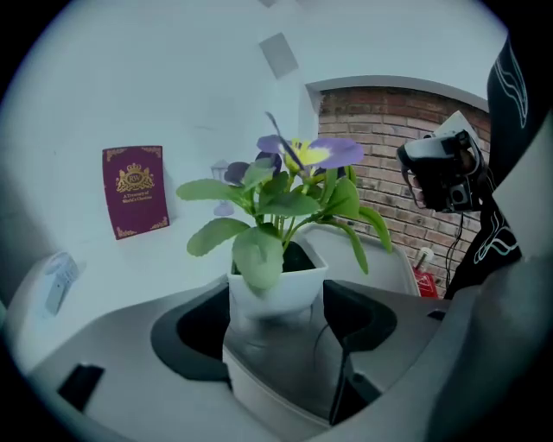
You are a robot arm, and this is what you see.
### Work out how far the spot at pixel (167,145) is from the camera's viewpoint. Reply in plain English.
Relative to the camera, the spot at pixel (167,145) sits at a depth of 0.289 m.

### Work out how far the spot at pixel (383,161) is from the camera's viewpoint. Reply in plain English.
Relative to the camera, the spot at pixel (383,161) sits at a depth of 0.503 m.

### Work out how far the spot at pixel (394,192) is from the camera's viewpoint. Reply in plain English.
Relative to the camera, the spot at pixel (394,192) sits at a depth of 0.502 m.

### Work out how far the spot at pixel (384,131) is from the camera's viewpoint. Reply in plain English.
Relative to the camera, the spot at pixel (384,131) sits at a depth of 0.456 m.

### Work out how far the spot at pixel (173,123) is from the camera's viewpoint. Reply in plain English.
Relative to the camera, the spot at pixel (173,123) sits at a depth of 0.278 m.

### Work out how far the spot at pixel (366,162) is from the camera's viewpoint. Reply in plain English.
Relative to the camera, the spot at pixel (366,162) sits at a depth of 0.552 m.

